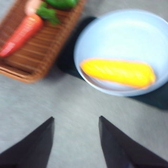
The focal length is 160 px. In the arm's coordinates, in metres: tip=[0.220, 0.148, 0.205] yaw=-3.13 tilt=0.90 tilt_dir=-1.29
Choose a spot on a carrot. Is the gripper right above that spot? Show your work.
Carrot: at (21, 33)
Spot straight below the gripper: (108, 147)
Error right in the picture ≈ -0.181 m
Error up in the picture ≈ 0.260 m
Picture right, in the arm's axes = (cos(yaw), sin(yaw)) = (cos(-3.13), sin(-3.13)) = (-1.000, -0.012)
Picture up, in the arm's axes = (-sin(yaw), cos(yaw)) = (0.012, -1.000)
Move = error right · picture right + error up · picture up = -0.181 · (-1.000, -0.012) + 0.260 · (0.012, -1.000) = (0.184, -0.258) m
Target = tip + move = (0.220, 0.148) + (0.184, -0.258) = (0.404, -0.110) m
Length of the move = √(0.184² + (-0.258)²) = 0.317 m
Lined up (within 0.02 m)? 0.317 ≥ 0.02, so no
